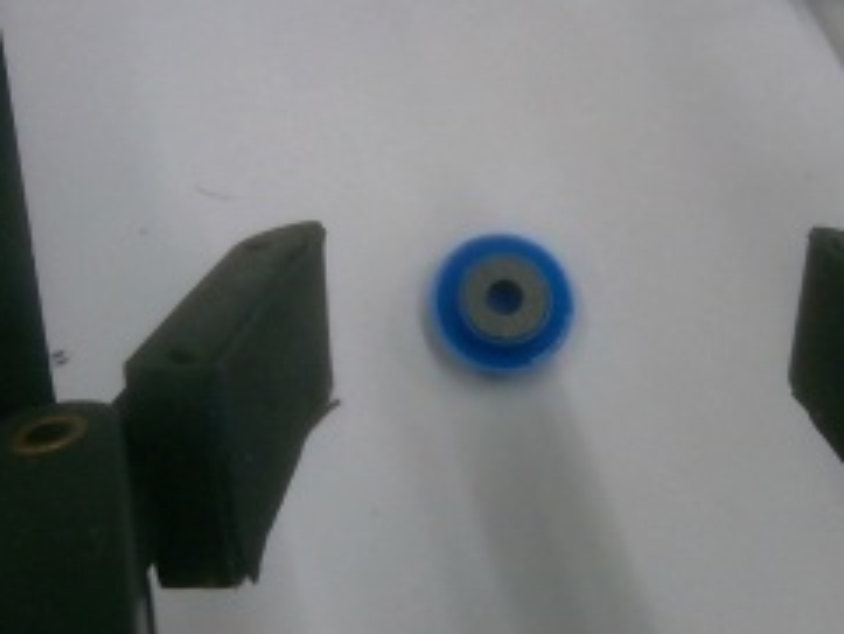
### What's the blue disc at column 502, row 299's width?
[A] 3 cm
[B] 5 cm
[A] 3 cm

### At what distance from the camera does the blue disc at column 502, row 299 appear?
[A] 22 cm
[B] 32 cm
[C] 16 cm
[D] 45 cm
[C] 16 cm

